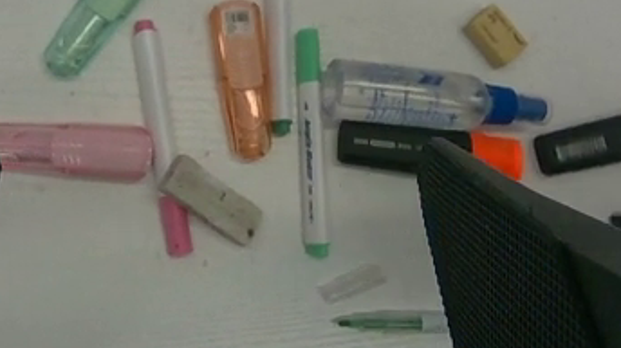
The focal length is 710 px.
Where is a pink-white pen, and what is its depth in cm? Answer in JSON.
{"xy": [156, 136], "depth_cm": 35.9}
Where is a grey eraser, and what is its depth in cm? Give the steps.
Location: (212, 199)
Endpoints: (168, 169), (255, 231)
Span in the image = √((255 − 168)² + (231 − 169)²) = 107 px
Actual span ≈ 5.5 cm
Distance = focal length × actual span / span in the image = 710 × 5.5 / 107 = 36.5 cm
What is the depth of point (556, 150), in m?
0.402
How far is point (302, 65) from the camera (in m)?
0.385
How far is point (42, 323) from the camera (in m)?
0.336
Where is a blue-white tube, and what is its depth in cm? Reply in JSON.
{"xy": [425, 91], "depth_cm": 37.5}
